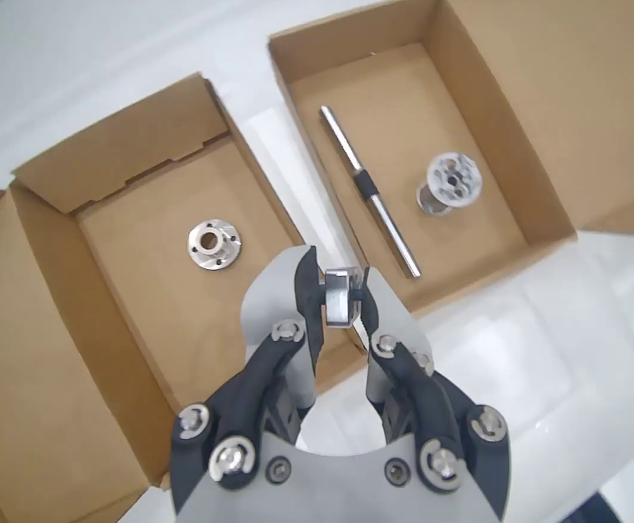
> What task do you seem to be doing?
Sorting metal parts into boxes
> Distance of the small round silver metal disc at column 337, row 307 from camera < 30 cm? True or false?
True.
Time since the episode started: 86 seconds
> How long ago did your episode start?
Your episode started 86 seconds ago.
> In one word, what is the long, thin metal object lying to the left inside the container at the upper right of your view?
Rod
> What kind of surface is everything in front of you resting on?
Everything is resting on a smooth white surface.
